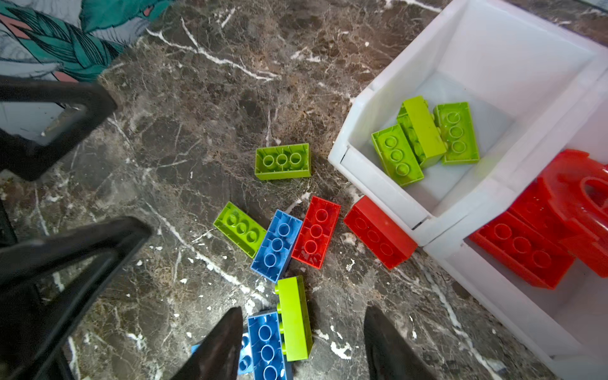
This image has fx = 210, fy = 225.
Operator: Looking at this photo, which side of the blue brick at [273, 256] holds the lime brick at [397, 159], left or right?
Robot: right
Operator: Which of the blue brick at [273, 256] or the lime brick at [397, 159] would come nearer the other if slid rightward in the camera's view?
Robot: the blue brick
